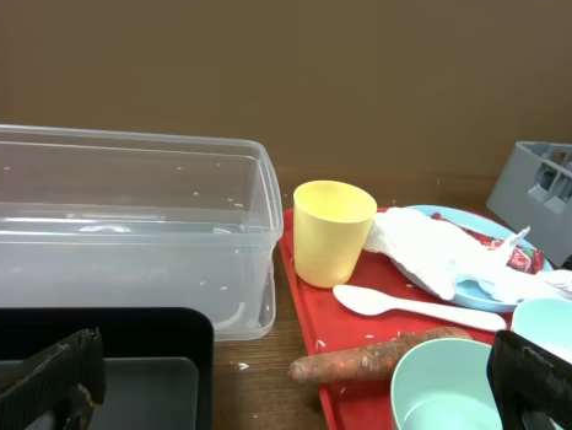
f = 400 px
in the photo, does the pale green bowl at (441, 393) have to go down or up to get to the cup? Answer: Up
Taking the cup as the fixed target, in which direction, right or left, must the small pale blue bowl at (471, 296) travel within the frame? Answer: Left
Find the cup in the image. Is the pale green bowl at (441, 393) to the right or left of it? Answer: Right
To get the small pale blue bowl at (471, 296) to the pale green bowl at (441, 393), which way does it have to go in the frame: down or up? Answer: Down
